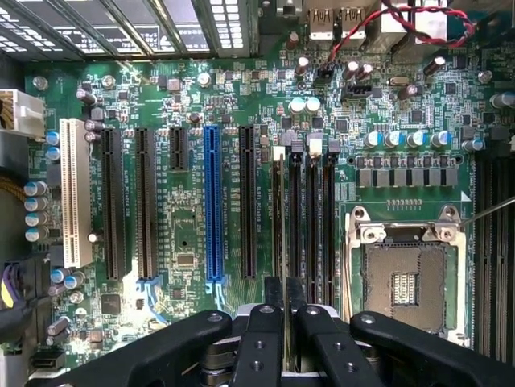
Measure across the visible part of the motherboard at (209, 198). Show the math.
True size ≈ 26.7 cm
Edges: (30, 208), (476, 184)
Size in pixels = √((476 − 30)² + (208 − 184)²) = 447 px
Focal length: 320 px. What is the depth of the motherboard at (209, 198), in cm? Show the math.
Depth = focal length × true size ÷ size in pixels = 320 × 26.7 ÷ 447 = 19.1 cm
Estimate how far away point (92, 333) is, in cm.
19.5
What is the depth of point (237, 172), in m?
0.19
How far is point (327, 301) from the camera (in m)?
0.19
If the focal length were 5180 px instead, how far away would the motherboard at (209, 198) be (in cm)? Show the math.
Depth = focal length × true size ÷ size in pixels = 5180 × 26.7 ÷ 447 = 309.4 cm
